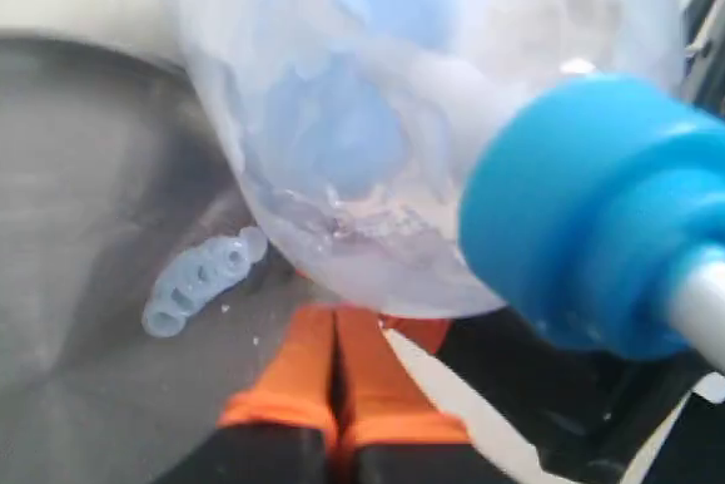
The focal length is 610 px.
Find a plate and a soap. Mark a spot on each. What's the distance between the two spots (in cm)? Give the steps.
Plate: at (46, 230), depth ≈ 24.6 cm
Soap: at (199, 280), depth ≈ 26.3 cm
Offset in the image plane ≈ 6.1 cm
Depth offset = 26.3 − 24.6 = 1.7 cm
Straight-line distance = √(offset in the image plane² + depth offset²) = √(6.1² + 1.7²) = 6.3 cm
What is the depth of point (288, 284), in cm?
27.4
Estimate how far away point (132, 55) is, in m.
0.248
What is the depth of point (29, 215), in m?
0.244
